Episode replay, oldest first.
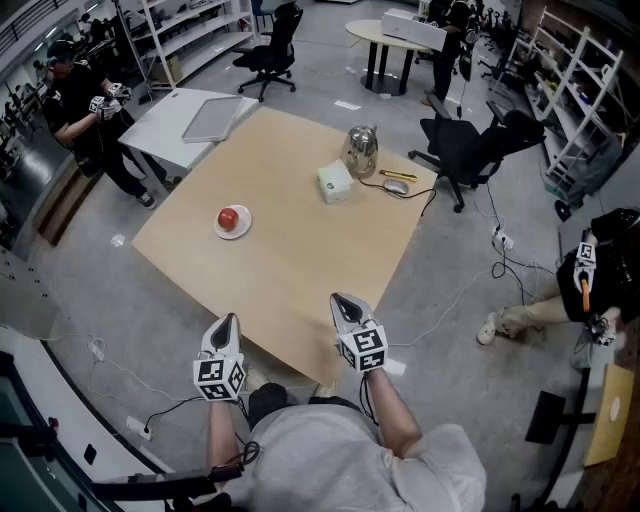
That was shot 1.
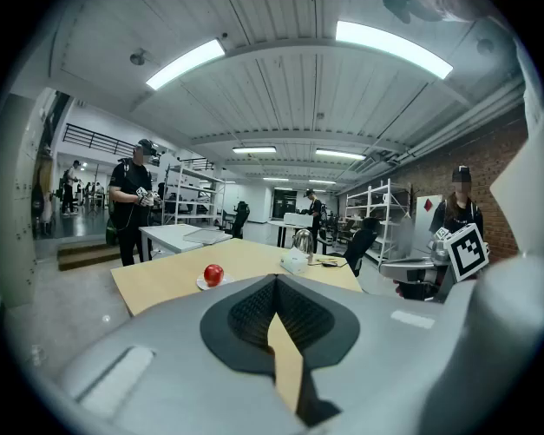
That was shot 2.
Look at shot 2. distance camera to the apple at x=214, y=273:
0.44 metres
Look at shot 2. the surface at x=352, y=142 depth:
2.27 metres
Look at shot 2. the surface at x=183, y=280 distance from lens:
0.45 metres
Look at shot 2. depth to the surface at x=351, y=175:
4.47 metres
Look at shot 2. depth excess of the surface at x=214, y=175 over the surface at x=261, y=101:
2.74 metres
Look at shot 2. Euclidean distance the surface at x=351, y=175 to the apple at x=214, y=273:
5.51 metres
